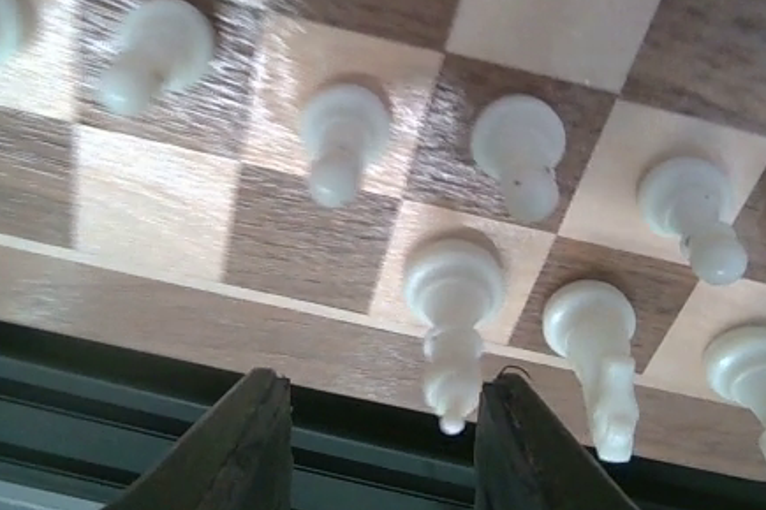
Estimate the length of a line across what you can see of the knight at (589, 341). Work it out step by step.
Real span ≈ 3.1 cm
Edge pixels: (587, 280), (593, 447)
Span in the image = √((593 - 587)² + (447 - 280)²) = 167 px
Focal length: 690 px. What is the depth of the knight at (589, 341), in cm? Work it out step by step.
Distance from the camera = focal length × real span / span in the image = 690 × 3.1 / 167 = 12.8 cm
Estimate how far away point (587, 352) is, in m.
0.126
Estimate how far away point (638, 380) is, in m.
0.150
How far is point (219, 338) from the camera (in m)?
0.151
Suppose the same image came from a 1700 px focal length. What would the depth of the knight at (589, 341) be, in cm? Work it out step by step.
Distance from the camera = focal length × real span / span in the image = 1700 × 3.1 / 167 = 31.6 cm
